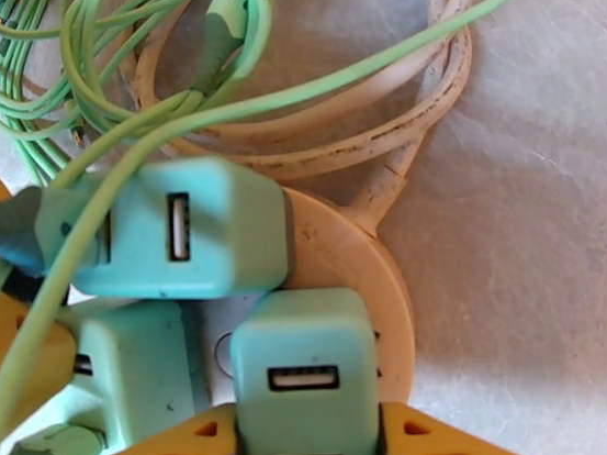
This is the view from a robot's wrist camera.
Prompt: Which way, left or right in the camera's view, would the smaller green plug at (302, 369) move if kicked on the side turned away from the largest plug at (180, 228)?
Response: left

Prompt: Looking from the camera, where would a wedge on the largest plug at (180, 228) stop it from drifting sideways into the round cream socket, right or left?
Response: right

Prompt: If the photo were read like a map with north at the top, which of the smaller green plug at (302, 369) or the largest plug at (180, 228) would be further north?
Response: the largest plug

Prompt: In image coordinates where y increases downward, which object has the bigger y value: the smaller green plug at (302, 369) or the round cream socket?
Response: the smaller green plug

